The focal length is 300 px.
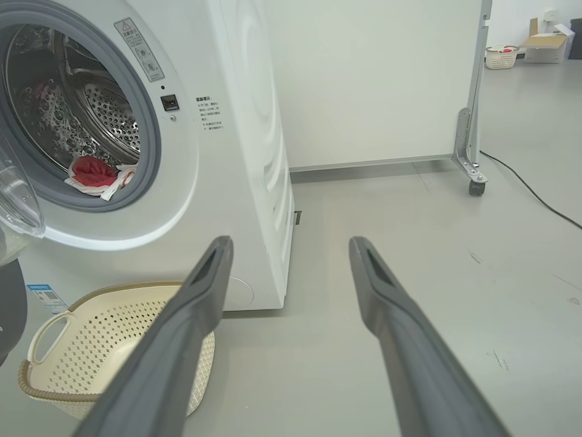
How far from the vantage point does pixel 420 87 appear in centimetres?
86.2

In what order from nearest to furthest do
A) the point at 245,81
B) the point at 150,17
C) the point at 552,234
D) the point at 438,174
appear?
the point at 150,17 < the point at 245,81 < the point at 552,234 < the point at 438,174

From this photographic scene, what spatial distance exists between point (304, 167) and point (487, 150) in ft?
2.20

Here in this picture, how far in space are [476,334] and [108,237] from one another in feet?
2.22

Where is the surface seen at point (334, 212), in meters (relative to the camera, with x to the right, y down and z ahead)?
(0.130, -0.017, 0.922)

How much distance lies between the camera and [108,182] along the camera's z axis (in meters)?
0.53

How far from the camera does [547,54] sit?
2.08 m

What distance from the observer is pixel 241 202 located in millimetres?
469

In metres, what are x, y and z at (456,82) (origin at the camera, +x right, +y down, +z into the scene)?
(0.446, -0.366, 0.845)

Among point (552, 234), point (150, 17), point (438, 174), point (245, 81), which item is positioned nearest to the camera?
point (150, 17)

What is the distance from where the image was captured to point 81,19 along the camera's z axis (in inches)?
14.41

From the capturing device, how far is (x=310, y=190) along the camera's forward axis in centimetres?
107.4

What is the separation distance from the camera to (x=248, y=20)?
51.4cm

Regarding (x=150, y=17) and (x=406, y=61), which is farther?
(x=406, y=61)

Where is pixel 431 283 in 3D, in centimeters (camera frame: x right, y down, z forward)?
(29.1, 13.4, 62.1)

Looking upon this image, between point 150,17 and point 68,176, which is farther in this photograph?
point 68,176

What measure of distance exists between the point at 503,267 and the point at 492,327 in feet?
0.56

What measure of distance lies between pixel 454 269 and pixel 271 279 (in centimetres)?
39.8

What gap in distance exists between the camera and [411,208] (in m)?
0.88

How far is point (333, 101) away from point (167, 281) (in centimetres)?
67.9

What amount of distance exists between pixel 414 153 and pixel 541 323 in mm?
601

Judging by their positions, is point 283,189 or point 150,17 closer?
point 150,17

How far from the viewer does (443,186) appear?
0.95 metres
